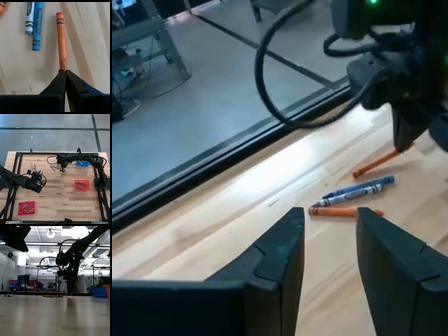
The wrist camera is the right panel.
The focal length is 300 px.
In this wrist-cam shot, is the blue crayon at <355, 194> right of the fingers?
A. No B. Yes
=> B
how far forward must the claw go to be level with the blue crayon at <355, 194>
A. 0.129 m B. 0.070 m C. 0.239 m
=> C
